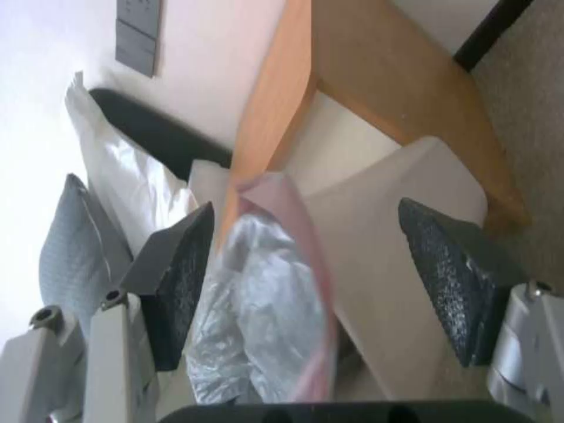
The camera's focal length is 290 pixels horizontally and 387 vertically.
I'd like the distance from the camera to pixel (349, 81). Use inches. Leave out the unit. 15
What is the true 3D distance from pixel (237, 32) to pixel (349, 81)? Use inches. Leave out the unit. 15
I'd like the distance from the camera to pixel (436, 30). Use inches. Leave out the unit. 25
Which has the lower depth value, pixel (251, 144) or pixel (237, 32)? pixel (251, 144)
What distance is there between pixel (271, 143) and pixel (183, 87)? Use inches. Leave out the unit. 17
